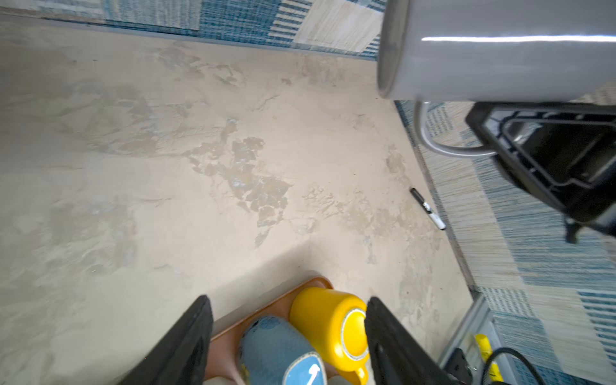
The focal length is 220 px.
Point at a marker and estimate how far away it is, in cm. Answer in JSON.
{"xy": [415, 194], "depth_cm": 56.9}
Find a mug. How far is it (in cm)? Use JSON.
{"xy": [279, 357], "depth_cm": 22.1}
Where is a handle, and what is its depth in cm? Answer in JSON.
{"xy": [420, 129], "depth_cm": 16.6}
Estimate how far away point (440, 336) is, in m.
0.491
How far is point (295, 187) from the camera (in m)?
0.395
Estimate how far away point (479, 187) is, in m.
0.577
